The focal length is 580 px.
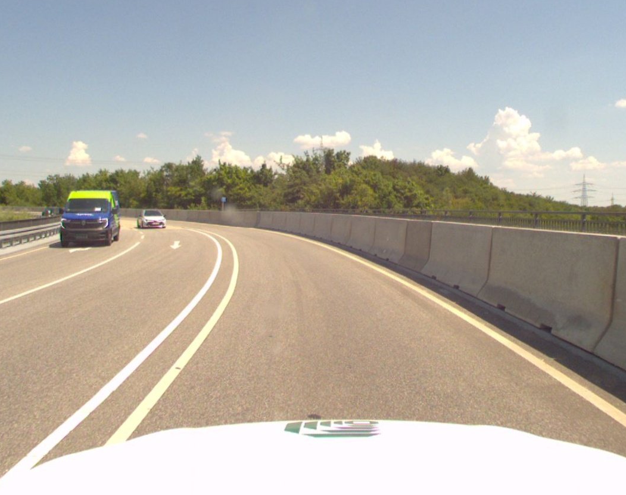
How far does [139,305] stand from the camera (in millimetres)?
9411

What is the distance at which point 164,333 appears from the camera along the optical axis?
7216 millimetres

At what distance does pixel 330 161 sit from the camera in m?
53.8

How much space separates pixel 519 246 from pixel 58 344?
19.6 ft

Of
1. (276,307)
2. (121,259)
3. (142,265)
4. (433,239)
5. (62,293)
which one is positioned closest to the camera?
(276,307)

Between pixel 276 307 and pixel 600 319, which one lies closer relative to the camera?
pixel 600 319

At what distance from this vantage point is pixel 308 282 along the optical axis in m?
11.8

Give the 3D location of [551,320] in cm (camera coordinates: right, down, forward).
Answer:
(269, 80, 653)

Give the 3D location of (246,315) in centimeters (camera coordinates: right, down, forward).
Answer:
(-92, 93, 824)

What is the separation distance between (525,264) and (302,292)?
4.07m

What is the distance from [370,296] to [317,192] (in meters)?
35.1

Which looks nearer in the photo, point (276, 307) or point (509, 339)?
point (509, 339)

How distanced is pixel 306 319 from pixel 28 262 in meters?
13.7

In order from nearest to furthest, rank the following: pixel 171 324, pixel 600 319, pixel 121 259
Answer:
pixel 600 319 → pixel 171 324 → pixel 121 259

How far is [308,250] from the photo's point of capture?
20.2m

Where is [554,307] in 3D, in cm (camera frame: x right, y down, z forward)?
(277, 66, 665)

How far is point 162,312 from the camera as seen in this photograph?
8684 mm

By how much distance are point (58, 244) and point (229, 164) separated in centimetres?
5001

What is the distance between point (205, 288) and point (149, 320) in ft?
10.4

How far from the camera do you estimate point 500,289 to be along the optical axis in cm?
836

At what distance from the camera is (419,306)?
8.66m

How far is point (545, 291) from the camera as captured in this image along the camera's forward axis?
22.9 ft

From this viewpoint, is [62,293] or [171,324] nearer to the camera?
[171,324]
